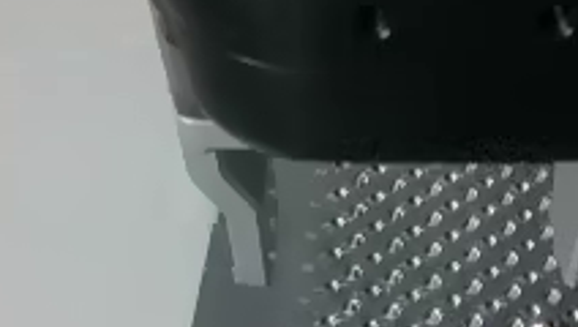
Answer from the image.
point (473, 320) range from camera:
39.1 centimetres
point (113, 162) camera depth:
45.6 centimetres
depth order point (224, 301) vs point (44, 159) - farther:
Point (44, 159)
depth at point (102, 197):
43.6 centimetres
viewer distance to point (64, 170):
45.2 centimetres
